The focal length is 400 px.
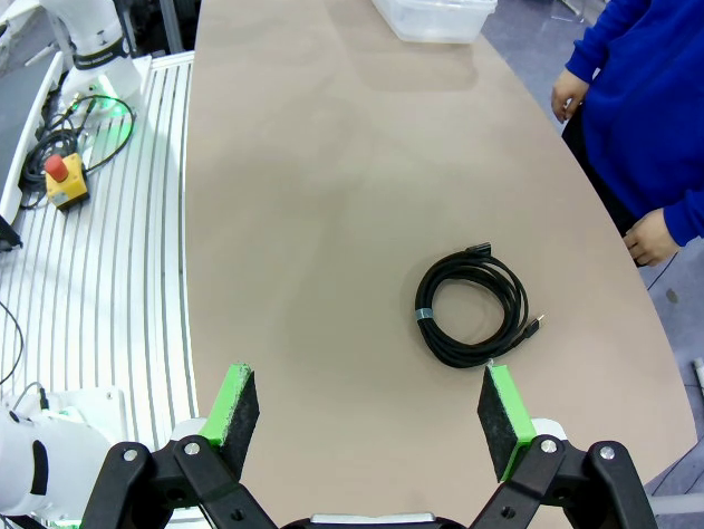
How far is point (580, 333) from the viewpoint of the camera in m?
0.431

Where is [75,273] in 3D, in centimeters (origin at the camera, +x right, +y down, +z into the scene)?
(-47.0, 1.3, 57.0)

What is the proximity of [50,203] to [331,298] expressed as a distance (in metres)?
0.633

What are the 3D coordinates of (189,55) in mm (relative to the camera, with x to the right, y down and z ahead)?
(-420, -541, 880)

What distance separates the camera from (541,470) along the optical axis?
0.078 metres

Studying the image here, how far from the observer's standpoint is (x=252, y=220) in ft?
1.543

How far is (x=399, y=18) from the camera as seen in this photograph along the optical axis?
2.105 feet

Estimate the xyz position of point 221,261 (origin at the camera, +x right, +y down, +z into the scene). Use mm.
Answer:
(-148, -4, 440)

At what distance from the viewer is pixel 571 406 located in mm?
386

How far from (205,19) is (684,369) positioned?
2.191 meters

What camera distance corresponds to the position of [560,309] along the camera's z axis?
1.457 ft

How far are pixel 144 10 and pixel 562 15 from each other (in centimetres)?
363.1

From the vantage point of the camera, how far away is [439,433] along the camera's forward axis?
1.208 ft

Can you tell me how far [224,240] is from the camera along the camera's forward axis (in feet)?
1.490

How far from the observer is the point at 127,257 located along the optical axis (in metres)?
0.593

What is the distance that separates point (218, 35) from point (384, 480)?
0.793m

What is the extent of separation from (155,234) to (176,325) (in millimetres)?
171

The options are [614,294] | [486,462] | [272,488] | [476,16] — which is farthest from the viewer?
[476,16]

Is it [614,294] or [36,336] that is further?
[36,336]

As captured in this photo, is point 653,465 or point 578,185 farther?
point 578,185

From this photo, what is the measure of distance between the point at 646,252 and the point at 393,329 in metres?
0.514

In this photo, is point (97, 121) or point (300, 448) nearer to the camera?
point (300, 448)

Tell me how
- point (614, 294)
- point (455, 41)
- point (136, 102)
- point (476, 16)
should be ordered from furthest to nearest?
point (136, 102) > point (455, 41) > point (476, 16) > point (614, 294)
